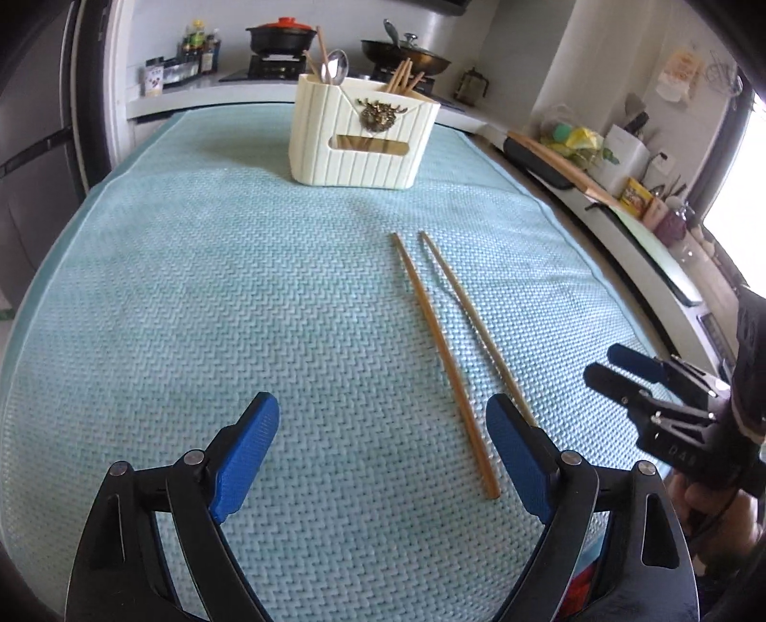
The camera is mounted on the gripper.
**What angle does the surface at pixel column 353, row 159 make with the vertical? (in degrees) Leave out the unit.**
1

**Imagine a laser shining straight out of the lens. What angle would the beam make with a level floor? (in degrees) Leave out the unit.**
47

